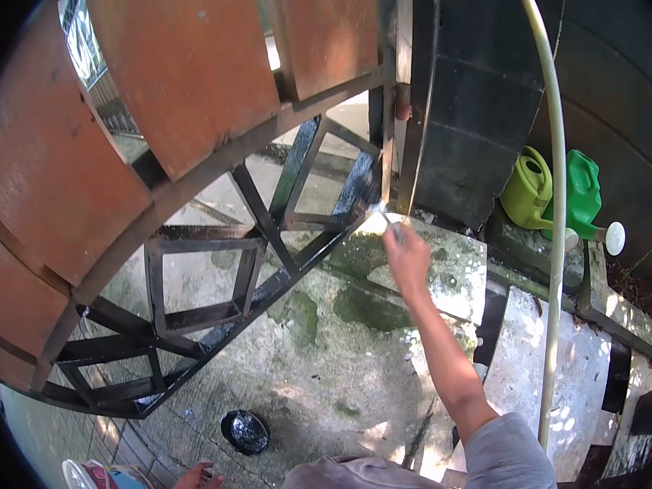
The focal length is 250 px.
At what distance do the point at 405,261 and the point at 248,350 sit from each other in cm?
50.2

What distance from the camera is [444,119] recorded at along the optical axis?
0.420 m

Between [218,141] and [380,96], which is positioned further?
[380,96]

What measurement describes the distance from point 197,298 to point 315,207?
492 mm

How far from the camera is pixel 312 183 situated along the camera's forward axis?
0.761 metres

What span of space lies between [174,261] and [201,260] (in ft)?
0.551

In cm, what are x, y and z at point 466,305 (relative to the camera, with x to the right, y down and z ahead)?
(33.8, 15.0, 52.7)

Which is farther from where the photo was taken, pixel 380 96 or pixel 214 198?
pixel 214 198

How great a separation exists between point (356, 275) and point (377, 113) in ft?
1.281

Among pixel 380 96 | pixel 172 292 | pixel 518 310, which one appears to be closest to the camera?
pixel 380 96

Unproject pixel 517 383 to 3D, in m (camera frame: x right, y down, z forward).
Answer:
(0.546, 0.409, 0.483)

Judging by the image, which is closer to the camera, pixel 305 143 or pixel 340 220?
pixel 305 143

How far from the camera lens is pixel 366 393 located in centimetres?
52.3

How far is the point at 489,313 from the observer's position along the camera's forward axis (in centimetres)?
87.1

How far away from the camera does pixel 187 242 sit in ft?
0.912

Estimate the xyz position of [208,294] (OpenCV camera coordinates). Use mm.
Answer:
(-380, 160, 734)

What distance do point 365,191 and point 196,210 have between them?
69.9 centimetres

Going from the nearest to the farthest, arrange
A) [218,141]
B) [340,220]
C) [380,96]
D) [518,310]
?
[218,141] < [380,96] < [340,220] < [518,310]

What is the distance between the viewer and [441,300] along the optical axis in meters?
0.547

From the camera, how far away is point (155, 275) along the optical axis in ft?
0.854

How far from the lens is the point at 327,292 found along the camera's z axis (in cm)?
62.4

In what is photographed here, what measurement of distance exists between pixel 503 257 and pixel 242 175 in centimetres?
79.2

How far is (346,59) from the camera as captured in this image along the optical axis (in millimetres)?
252
